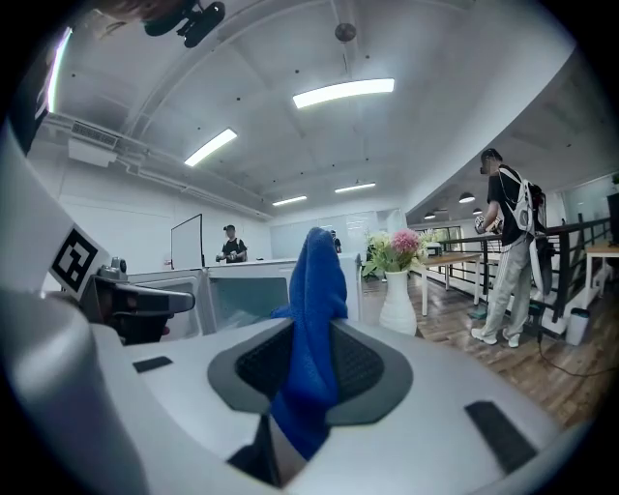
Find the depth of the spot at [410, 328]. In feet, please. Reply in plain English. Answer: About 1.0 ft from the camera.
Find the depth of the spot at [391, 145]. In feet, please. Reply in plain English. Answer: About 10.4 ft from the camera.
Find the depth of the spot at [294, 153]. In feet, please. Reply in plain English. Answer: About 11.4 ft from the camera.
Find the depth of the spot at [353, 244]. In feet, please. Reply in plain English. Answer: About 16.5 ft from the camera.
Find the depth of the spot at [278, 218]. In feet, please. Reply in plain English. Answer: About 19.1 ft from the camera.
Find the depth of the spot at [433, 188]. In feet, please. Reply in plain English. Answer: About 8.8 ft from the camera.
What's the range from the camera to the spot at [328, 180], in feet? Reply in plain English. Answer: It's 16.3 ft away.
